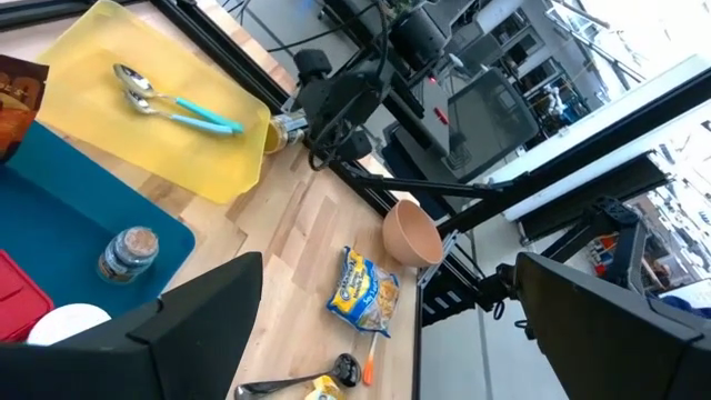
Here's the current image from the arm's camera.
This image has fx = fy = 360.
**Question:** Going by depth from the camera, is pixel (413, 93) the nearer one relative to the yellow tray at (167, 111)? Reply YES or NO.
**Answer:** NO.

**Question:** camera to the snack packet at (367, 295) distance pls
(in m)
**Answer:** Close to 0.566 m.

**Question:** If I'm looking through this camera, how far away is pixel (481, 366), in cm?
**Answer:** Pixel (481, 366) sits about 241.2 cm away.

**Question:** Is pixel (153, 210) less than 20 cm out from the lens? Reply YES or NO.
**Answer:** NO.

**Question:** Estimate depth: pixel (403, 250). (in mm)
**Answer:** It's roughly 710 mm from the lens.

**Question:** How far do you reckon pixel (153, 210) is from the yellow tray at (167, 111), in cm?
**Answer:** My estimate is 22.1 cm.

